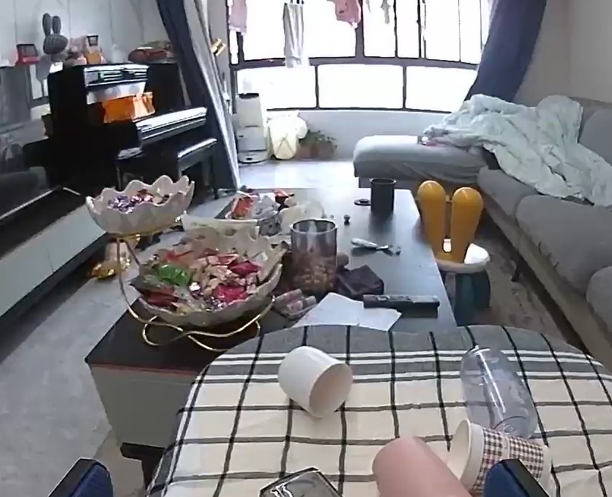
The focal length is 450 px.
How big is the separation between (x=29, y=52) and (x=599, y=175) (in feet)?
9.448

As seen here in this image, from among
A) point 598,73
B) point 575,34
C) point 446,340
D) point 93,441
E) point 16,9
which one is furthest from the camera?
point 575,34

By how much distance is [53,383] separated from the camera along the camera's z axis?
1.320 metres

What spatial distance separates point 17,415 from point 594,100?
3.534 meters

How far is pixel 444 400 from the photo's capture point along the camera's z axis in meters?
0.498

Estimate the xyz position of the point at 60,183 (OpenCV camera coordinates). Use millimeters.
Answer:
(-1395, -431, 2309)

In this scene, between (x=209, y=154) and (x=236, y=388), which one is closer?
(x=236, y=388)

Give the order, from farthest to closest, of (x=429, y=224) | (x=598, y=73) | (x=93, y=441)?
(x=598, y=73) → (x=429, y=224) → (x=93, y=441)

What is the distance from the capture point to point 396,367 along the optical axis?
0.564 meters

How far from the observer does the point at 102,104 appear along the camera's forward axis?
227.5cm

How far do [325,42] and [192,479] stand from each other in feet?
15.384

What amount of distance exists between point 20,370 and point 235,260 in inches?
43.77

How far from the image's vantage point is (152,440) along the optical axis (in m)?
0.805

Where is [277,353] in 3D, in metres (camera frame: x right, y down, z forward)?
(-0.040, 0.142, 0.601)

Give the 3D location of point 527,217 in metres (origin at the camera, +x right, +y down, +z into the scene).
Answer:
(0.891, -0.159, 1.673)

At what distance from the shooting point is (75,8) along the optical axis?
231.8 cm

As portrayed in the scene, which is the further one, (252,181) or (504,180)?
(252,181)

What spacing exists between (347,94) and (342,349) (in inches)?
176.64

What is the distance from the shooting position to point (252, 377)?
55.5 centimetres

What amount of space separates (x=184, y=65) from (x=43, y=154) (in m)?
1.543

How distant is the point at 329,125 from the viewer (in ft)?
15.795

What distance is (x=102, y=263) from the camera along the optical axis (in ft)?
7.034

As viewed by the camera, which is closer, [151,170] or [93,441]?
[93,441]
